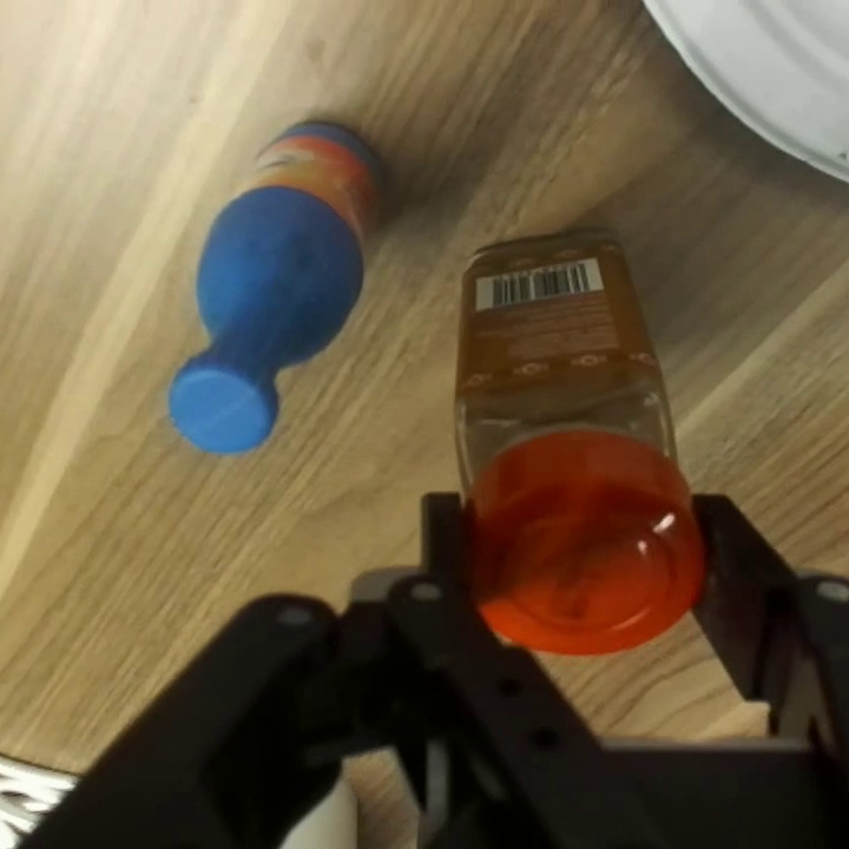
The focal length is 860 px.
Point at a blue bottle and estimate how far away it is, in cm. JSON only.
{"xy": [283, 251], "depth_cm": 15.9}
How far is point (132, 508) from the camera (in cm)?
29.6
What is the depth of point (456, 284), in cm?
24.0
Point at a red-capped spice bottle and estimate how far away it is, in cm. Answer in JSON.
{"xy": [587, 552], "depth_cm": 15.1}
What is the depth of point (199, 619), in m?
0.325
